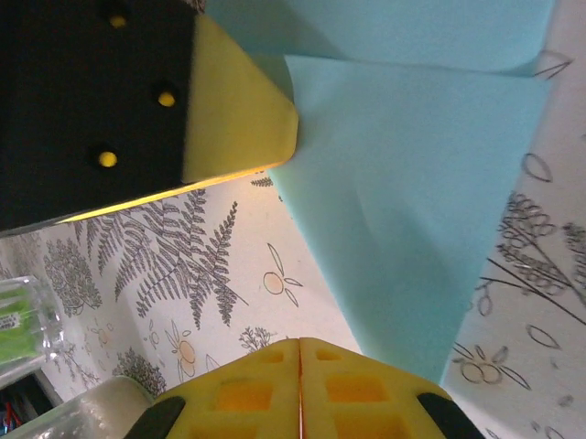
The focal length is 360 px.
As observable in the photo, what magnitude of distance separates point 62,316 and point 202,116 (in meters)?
0.233

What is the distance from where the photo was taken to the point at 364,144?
3.71 inches

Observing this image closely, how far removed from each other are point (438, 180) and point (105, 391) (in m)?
0.190

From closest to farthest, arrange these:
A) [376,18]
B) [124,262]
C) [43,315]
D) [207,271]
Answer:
1. [376,18]
2. [207,271]
3. [124,262]
4. [43,315]

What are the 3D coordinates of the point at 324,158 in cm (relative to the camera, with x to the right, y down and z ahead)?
(0.8, -1.7, 10.2)

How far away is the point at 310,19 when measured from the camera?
0.318ft

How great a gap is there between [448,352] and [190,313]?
10.4 cm

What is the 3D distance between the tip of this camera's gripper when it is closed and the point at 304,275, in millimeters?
27

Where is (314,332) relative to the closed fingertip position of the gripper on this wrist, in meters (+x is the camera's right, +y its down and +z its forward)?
(0.005, 0.001, 0.022)

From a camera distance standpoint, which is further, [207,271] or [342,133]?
[207,271]

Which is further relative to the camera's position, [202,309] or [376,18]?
[202,309]

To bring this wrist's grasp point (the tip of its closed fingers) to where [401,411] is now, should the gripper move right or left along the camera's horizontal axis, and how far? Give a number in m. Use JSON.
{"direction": "right", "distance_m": 0.016}

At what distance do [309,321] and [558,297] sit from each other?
0.067 m

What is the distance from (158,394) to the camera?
0.594ft

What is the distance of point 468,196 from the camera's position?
8.2cm

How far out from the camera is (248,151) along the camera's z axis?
85 mm

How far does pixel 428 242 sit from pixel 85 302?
0.683 feet

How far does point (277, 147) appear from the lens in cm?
9.5

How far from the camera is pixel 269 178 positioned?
0.377ft

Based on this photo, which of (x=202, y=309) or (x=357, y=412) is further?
(x=202, y=309)

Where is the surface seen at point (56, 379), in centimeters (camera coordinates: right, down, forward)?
(-18.3, 12.2, 27.0)

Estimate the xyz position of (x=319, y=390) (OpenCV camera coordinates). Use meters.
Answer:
(0.004, 0.031, 0.065)

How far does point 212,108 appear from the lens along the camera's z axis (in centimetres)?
7.6

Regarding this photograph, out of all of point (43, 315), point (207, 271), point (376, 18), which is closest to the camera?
point (376, 18)

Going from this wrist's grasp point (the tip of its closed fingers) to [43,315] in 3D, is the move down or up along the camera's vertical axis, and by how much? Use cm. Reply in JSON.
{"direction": "down", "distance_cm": 3.1}

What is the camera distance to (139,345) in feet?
0.604

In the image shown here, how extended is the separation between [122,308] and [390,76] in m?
0.174
